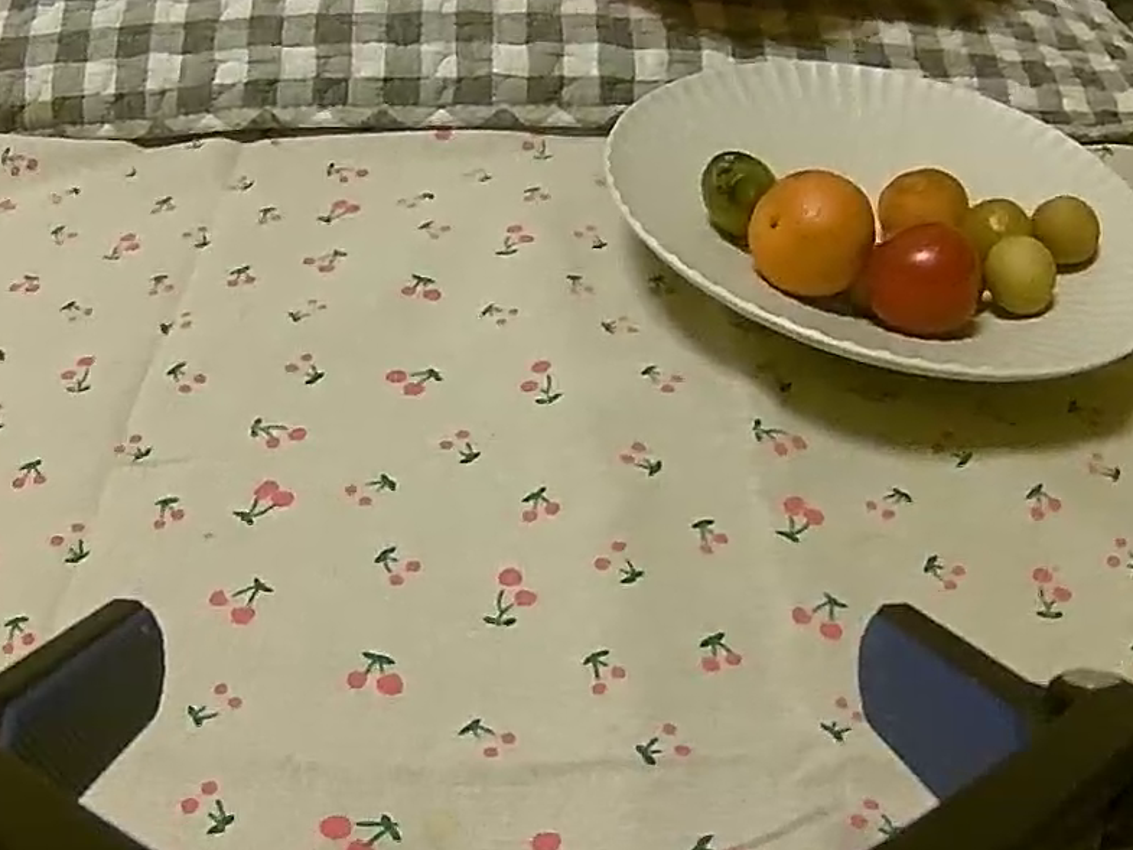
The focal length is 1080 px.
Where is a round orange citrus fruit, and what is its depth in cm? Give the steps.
Location: (808, 227)
Opposite edges: (782, 289), (839, 174)
Apparent size = sqrt((839 - 782)**2 + (289 - 174)**2) = 128 px
Actual size ~ 4.2 cm
Depth = focal length * actual size / apparent size = 1080 * 4.2 / 128 = 35.4 cm
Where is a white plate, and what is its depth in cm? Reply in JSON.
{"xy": [865, 121], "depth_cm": 43.3}
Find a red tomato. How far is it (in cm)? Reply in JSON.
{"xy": [921, 279], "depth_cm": 32.4}
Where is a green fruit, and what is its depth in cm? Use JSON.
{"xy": [736, 181], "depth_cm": 35.7}
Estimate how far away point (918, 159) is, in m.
0.423
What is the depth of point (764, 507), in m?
0.298
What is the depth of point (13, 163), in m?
0.437
